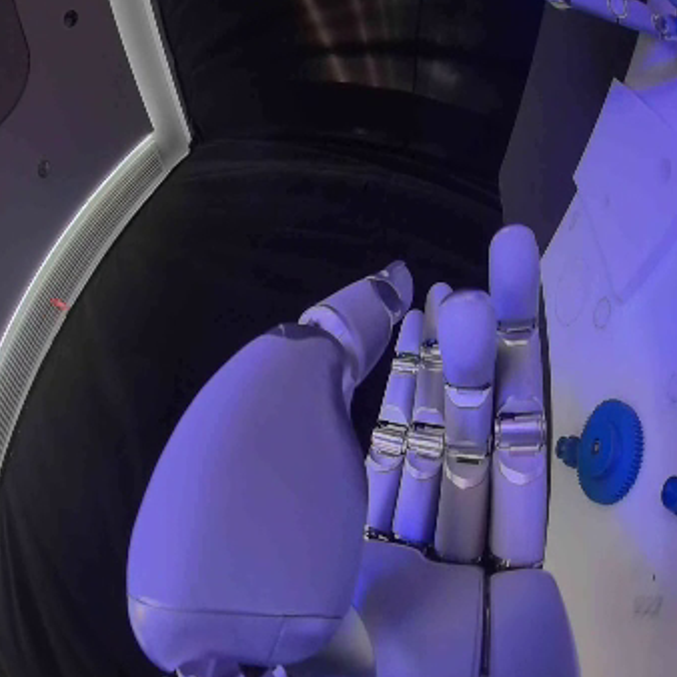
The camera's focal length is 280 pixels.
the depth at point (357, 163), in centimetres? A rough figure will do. 94
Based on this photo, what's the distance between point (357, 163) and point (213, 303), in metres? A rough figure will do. 0.64
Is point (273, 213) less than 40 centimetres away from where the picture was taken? no
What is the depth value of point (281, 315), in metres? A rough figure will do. 0.70
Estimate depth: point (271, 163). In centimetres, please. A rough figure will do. 101
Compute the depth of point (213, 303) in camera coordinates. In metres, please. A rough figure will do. 0.74
